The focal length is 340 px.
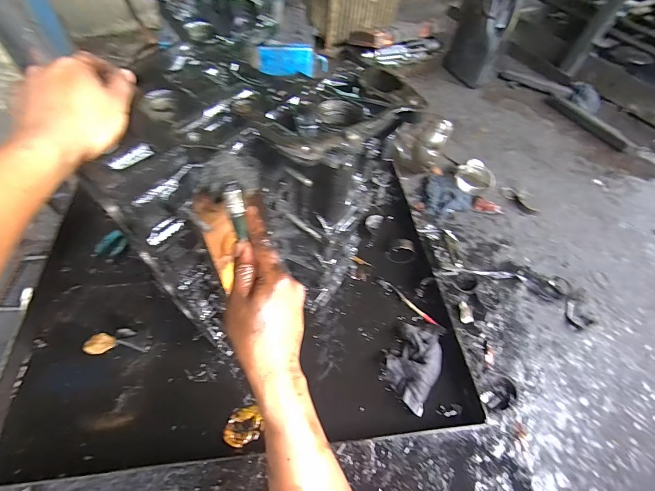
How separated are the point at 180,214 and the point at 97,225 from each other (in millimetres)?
573

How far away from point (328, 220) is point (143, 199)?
25.9 cm

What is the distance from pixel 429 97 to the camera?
1.33 meters

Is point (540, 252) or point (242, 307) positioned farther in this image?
point (540, 252)

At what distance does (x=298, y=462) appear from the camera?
270 mm

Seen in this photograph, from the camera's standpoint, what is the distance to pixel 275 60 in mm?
810

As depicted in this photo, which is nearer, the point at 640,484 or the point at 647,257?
the point at 640,484

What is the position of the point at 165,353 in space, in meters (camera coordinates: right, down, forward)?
(-0.309, 0.205, 0.646)

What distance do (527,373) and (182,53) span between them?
82.0 cm

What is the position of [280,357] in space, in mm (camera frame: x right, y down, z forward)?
(-41, 96, 290)

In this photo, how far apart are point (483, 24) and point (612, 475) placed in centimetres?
137.4

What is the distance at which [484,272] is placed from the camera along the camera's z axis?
843 millimetres

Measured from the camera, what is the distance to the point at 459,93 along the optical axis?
4.453ft

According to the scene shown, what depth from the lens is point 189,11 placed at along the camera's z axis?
471 millimetres

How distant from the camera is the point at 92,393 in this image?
23.92 inches

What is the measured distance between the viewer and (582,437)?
2.082ft

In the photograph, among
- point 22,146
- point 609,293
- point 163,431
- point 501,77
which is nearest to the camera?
point 22,146

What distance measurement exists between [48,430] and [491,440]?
771 mm

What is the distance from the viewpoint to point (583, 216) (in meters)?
1.00

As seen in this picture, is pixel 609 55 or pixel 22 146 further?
pixel 609 55

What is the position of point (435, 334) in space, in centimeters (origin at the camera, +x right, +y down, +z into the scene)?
(22.4, 18.5, 70.0)

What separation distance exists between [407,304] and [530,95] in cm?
117.2

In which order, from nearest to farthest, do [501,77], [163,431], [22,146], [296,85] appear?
[22,146] → [296,85] → [163,431] → [501,77]
